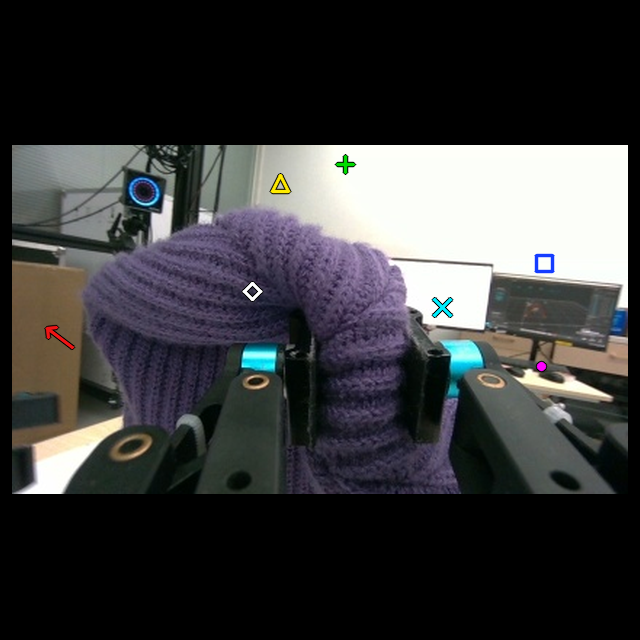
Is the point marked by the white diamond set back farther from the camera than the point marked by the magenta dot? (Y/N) N
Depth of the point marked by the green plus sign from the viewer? Looks like 10.7 feet.
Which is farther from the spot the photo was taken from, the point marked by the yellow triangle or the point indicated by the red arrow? the point marked by the yellow triangle
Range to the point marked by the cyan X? Around 5.6 feet.
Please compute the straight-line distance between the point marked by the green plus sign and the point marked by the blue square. Around 6.8 feet.
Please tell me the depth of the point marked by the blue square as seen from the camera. I'd estimate 8.7 feet.
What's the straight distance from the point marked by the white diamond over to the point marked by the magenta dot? Roughly 6.2 feet in a straight line.
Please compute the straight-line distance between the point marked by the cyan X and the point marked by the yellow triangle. Somewhere around 8.6 feet.
